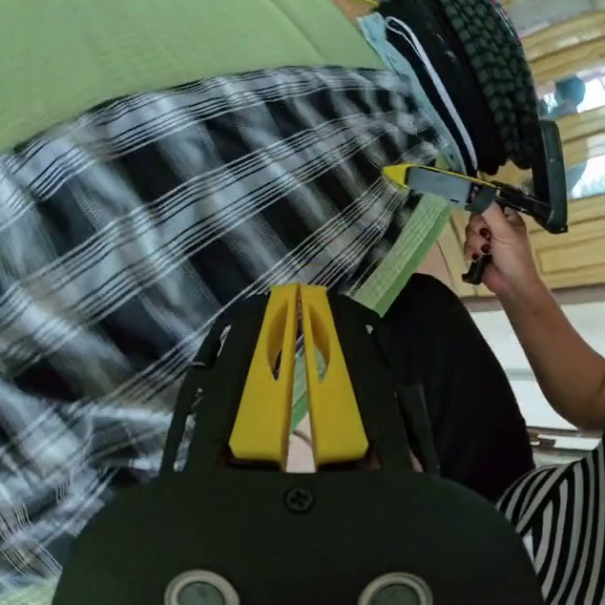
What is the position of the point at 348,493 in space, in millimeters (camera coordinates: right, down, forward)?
(10, 40, 48)

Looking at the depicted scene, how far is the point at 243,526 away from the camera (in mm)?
42

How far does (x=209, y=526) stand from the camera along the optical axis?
0.04 meters

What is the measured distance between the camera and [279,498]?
47 mm

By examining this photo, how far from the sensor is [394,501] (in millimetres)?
46

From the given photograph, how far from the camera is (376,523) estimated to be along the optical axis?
1.68 inches

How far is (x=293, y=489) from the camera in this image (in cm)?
4.9

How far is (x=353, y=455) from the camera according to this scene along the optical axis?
0.206 ft

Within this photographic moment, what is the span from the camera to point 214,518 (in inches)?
1.69

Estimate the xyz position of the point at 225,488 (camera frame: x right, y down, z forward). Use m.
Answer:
(-0.016, 0.040, 0.049)

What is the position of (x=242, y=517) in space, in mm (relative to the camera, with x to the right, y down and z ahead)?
(-12, 44, 44)

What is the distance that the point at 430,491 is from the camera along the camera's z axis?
0.05 metres
